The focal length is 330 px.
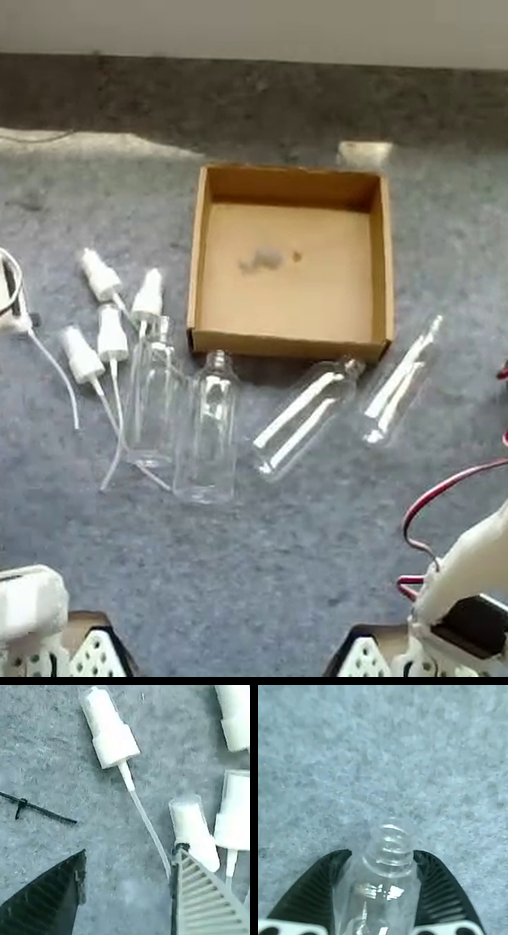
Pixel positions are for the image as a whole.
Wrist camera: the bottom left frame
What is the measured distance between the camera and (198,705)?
7.56 inches

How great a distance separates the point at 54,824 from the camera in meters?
0.199

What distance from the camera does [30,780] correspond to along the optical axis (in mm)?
195

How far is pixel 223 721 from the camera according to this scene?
0.184m

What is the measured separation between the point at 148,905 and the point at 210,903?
4.46 inches

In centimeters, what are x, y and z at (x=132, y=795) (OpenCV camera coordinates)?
(0.5, -0.9, 19.7)

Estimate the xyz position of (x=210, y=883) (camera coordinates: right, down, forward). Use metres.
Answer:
(0.027, 0.023, 0.108)

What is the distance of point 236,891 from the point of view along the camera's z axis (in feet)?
0.680

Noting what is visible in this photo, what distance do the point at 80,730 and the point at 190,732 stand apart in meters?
0.063

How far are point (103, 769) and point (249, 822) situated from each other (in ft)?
0.280

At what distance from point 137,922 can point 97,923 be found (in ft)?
0.083

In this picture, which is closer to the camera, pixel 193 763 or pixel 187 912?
pixel 187 912

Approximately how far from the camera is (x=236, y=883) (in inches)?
8.13

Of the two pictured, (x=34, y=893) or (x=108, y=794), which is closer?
(x=34, y=893)

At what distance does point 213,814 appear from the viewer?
0.201m

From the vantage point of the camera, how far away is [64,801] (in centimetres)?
19.7

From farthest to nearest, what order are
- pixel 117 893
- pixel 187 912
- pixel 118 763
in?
pixel 117 893 > pixel 118 763 > pixel 187 912
